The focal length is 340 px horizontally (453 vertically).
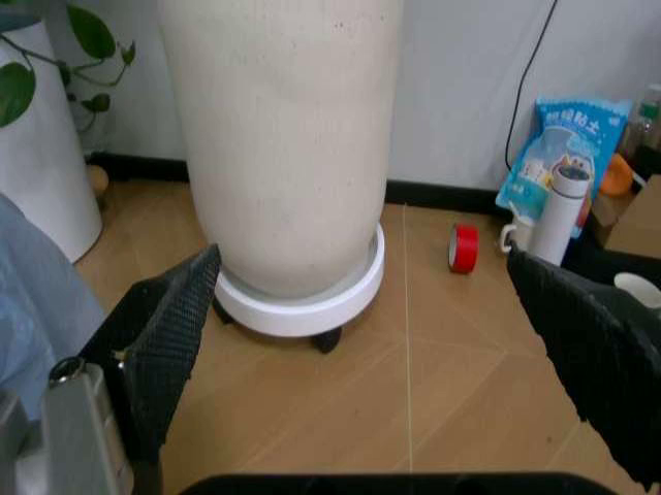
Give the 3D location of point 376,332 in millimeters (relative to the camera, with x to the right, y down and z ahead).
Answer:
(106, 134, 736)

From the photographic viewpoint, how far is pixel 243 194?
523 millimetres

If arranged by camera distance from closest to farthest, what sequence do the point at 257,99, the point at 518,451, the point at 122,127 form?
the point at 257,99
the point at 518,451
the point at 122,127

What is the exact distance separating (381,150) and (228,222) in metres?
0.28

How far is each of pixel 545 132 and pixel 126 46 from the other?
1.23 meters

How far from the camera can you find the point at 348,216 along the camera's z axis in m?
0.57

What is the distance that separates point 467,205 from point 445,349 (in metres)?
0.47

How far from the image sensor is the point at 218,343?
2.324 ft

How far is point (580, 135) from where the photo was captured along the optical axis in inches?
31.74

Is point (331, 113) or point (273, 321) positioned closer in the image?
point (331, 113)

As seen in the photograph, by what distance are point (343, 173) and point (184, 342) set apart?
454 millimetres

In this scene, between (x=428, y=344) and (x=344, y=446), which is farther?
(x=428, y=344)

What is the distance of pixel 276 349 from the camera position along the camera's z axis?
0.70m

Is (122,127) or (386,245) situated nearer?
(386,245)

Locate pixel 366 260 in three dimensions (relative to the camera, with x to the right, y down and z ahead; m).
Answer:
(0.079, 0.014, 0.700)

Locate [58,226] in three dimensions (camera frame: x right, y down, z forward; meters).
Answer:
(-0.674, -0.047, 0.823)

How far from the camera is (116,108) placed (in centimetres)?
112.5

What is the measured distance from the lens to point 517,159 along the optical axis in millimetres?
887

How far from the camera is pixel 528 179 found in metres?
0.84

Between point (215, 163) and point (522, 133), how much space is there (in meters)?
0.85

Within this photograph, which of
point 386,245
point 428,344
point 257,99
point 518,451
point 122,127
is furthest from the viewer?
point 122,127

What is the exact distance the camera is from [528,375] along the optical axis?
663mm

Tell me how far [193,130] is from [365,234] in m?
0.32
